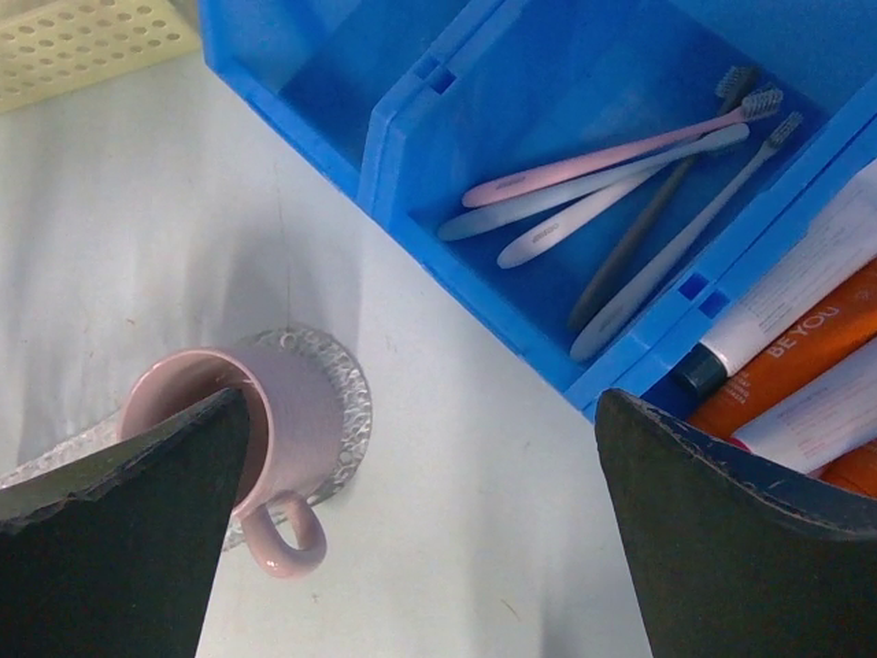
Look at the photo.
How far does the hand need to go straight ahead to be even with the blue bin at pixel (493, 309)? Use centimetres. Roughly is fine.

12

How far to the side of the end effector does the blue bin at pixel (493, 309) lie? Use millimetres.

right 38

